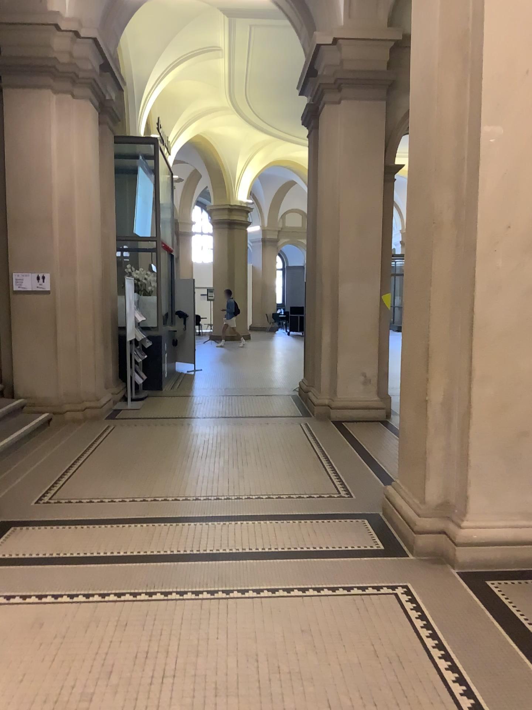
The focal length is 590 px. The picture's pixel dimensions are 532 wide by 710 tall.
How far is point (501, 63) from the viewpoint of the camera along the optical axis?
3246 mm

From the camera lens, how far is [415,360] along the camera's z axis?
149 inches

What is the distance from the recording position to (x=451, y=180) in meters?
3.43

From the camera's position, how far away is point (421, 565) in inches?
134

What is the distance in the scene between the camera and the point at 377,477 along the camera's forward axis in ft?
15.9

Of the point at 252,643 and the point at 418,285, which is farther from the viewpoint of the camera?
the point at 418,285

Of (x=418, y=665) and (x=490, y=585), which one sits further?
(x=490, y=585)

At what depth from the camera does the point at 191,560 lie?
136 inches

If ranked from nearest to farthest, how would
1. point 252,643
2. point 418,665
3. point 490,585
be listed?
1. point 418,665
2. point 252,643
3. point 490,585

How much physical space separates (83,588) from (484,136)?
130 inches

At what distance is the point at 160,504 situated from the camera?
4332 millimetres

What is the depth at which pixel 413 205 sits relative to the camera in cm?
374

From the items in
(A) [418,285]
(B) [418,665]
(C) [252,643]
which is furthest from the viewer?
(A) [418,285]

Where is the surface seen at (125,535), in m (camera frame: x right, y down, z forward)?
(-0.91, 1.22, 3.81)

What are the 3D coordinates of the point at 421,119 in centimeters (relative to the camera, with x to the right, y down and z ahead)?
(97, -142, 368)

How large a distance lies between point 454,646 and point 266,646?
32.8 inches

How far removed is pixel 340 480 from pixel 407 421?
109 cm

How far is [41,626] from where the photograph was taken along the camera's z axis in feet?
9.04

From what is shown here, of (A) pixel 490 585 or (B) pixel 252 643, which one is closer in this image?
(B) pixel 252 643

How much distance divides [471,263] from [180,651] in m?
2.52

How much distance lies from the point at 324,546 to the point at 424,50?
3134 millimetres

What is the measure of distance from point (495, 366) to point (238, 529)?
193 cm

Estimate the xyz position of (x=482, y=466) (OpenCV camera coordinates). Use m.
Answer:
(1.28, 0.70, 3.46)
